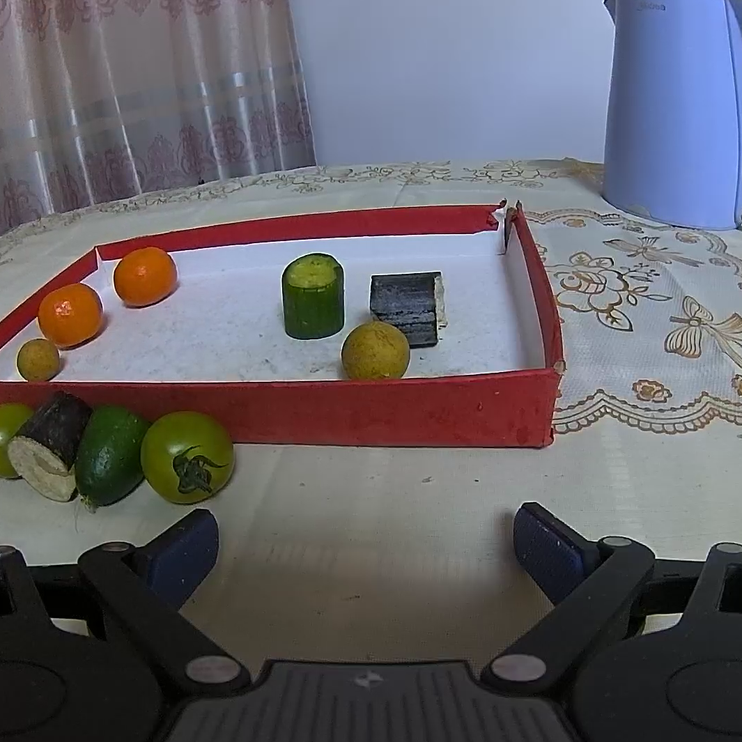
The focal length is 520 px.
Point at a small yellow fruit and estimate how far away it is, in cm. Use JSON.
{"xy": [377, 350], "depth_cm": 21.3}
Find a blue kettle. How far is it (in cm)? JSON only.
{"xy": [683, 158], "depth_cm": 35.6}
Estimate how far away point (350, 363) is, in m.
0.217
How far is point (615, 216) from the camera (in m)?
0.398
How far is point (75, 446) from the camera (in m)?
0.185
